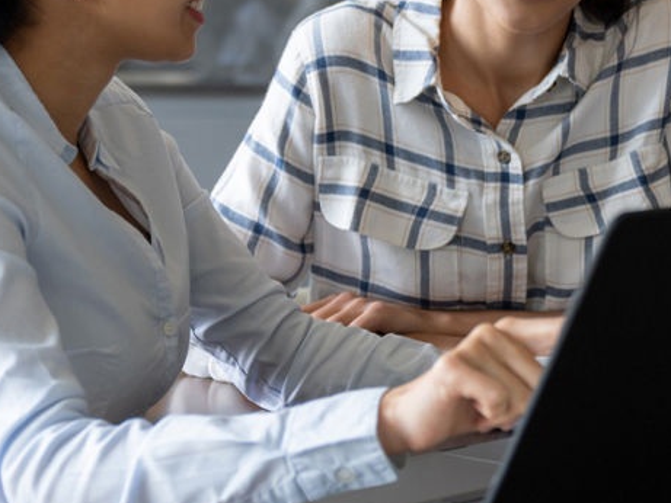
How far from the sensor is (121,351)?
1.28 m

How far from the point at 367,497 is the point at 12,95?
1.43 feet

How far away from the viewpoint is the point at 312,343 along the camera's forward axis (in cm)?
147

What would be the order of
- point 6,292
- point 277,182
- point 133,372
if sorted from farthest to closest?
point 277,182
point 133,372
point 6,292

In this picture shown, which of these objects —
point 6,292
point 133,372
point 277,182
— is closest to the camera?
point 6,292

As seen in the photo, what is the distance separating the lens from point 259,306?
149 centimetres

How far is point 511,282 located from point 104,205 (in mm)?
705

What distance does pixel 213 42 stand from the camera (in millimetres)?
4228

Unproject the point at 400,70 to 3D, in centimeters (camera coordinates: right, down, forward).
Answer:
(8, -21, 185)

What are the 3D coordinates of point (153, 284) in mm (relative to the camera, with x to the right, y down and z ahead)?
(-144, 25, 1314)

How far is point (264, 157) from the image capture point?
1.84 meters

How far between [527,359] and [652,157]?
0.94 meters

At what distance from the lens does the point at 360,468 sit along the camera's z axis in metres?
1.00

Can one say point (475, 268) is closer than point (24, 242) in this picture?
No

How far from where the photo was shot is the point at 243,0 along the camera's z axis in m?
4.21

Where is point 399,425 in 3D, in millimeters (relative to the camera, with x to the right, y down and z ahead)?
(40, 107, 1004)

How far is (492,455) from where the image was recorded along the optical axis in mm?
1213

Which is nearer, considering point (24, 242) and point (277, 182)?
point (24, 242)

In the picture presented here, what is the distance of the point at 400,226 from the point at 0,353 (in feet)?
2.69

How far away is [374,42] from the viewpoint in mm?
1867

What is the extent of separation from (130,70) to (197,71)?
193mm

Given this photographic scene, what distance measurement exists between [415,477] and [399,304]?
61 centimetres
